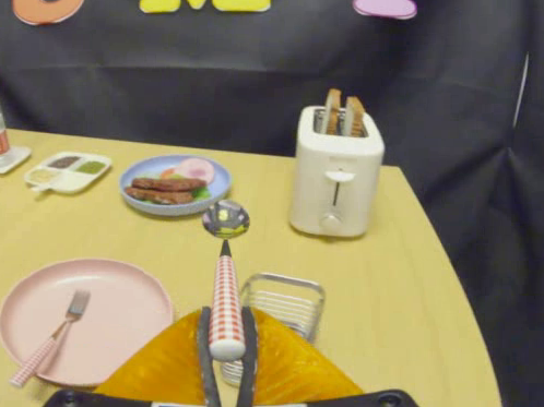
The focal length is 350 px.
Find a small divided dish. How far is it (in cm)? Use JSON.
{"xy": [69, 170], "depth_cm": 65.4}
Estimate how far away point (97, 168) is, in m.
0.67
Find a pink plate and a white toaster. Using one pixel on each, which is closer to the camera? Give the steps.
Pink plate: at (127, 314), depth ≈ 34.7 cm
White toaster: at (335, 159), depth ≈ 46.6 cm
Depths: 34.7 < 46.6
Closer to the camera: pink plate
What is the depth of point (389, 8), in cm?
72.8
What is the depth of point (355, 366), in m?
0.29
